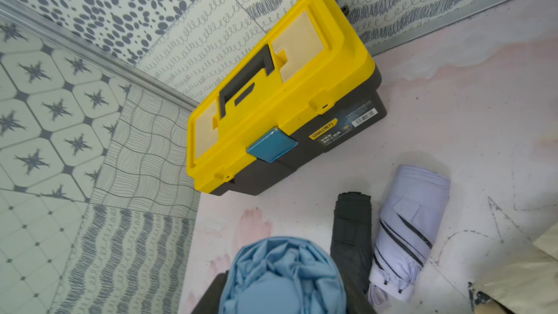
Estimate depth: the yellow-and-black toolbox near x=297, y=98. Use a full sentence.
The depth of the yellow-and-black toolbox near x=297, y=98 is 0.300m.

Could you tell me the width of the yellow-and-black toolbox near x=297, y=98? Use a full sentence.
From the image, the width of the yellow-and-black toolbox near x=297, y=98 is estimated at 0.212m.

What length does the yellow-and-black toolbox near x=297, y=98 have? Use a full sentence.
Based on the photo, the length of the yellow-and-black toolbox near x=297, y=98 is estimated at 0.339m.

